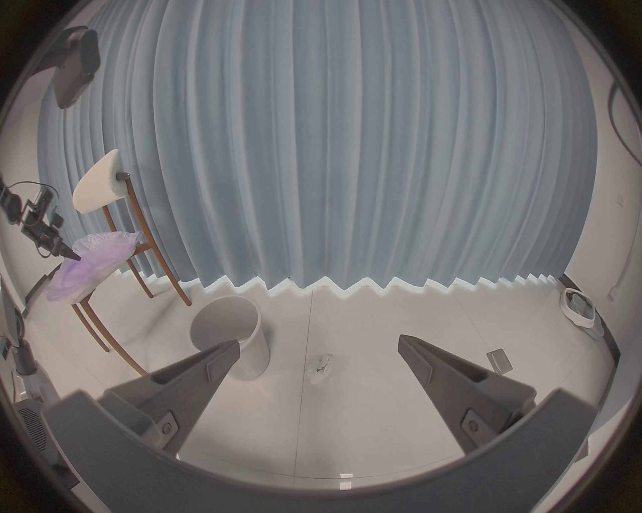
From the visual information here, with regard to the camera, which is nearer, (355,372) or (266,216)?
(355,372)

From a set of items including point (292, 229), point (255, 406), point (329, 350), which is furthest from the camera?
point (292, 229)

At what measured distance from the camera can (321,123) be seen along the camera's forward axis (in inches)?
20.12

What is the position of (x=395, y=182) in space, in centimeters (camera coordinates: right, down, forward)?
(27.6, -27.7, 57.9)

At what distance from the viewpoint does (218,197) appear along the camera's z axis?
2.075ft

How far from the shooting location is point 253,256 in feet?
2.813

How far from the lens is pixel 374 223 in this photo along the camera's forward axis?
0.688m

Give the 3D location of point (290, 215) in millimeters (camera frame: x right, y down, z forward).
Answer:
(-124, -169, 686)

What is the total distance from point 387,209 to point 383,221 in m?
0.057

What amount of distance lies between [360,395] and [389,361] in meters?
0.155

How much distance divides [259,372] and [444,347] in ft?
2.203

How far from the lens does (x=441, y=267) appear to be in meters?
0.764

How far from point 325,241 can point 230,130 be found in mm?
624

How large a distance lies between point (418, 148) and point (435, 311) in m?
0.661

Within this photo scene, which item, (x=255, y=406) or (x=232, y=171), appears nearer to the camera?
(x=255, y=406)

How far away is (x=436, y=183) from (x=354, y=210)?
338mm

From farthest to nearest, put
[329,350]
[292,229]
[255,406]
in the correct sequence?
[292,229]
[329,350]
[255,406]

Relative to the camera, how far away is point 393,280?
2.809 ft

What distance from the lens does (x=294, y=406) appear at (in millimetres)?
417

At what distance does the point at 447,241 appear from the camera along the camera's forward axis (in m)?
0.680

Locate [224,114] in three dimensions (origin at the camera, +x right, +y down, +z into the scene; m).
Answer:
(-0.376, -0.557, 0.498)

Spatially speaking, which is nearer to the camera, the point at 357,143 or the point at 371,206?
the point at 357,143

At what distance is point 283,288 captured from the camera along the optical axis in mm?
861
